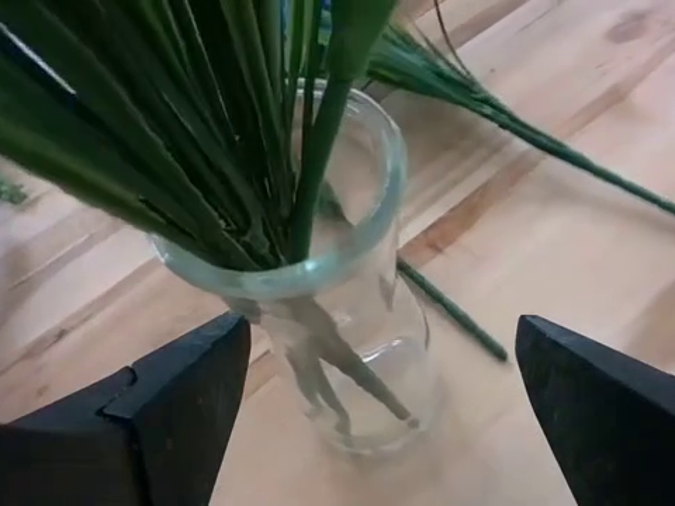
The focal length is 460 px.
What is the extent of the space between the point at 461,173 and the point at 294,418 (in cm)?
14.9

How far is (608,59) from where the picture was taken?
10.34 inches

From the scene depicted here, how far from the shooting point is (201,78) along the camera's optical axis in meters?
0.073

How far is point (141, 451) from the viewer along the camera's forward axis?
6.1cm

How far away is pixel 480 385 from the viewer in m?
0.188

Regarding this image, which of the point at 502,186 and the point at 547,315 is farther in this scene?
the point at 502,186

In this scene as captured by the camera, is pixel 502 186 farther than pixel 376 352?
Yes

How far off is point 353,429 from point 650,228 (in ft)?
0.539

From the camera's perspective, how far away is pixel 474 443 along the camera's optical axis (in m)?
0.178

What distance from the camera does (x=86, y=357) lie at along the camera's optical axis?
229mm

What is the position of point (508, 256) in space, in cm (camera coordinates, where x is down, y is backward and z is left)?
(0.2, -21.4, -8.1)

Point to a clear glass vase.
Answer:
(317, 304)

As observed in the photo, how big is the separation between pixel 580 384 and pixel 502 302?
0.418 ft

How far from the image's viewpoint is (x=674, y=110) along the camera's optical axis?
23.7 centimetres

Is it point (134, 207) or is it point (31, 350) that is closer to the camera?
point (134, 207)

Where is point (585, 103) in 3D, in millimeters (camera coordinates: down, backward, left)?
(-84, -250, -139)

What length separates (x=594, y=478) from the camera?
77 mm

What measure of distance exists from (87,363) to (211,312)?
0.066 metres
